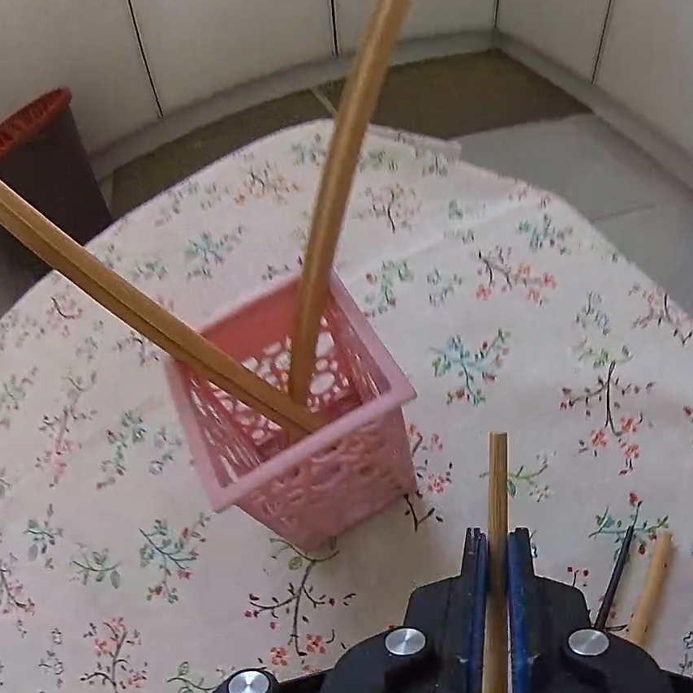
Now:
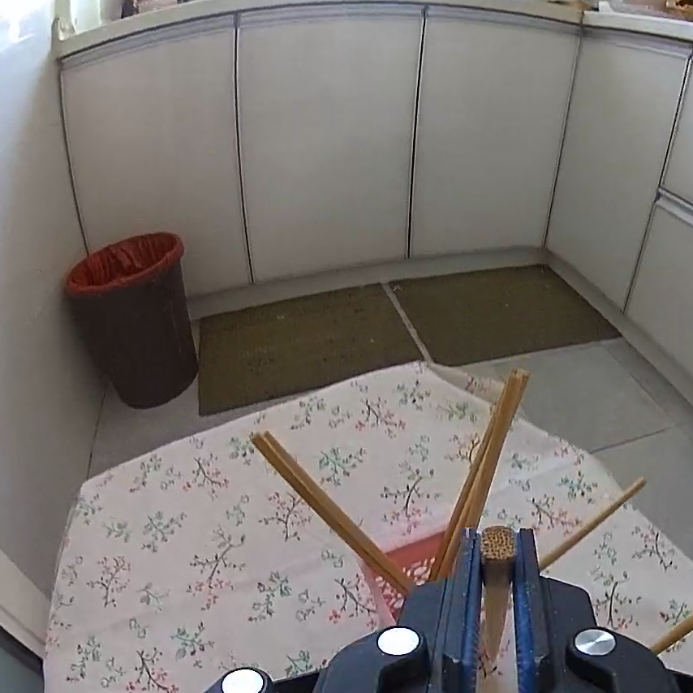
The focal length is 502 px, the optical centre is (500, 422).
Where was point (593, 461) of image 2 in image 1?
[563, 204]
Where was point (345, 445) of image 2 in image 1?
[219, 226]
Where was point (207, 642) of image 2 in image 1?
[56, 531]
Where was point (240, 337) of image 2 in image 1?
[154, 176]
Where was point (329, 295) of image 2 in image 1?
[251, 111]
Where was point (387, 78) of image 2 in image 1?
out of view
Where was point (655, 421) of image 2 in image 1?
[639, 196]
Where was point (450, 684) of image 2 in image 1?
on the gripper
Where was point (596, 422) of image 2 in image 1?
[569, 197]
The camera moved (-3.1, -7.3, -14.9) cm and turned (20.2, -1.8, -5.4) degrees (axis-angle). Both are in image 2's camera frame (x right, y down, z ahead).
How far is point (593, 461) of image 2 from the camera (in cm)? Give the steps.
Match in image 1: (563, 204)
Lens distortion: too large to triangulate
Depth ≈ 55.3 cm
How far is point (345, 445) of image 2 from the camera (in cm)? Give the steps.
Match in image 1: (219, 226)
Lens distortion: too large to triangulate
Depth ≈ 51.1 cm
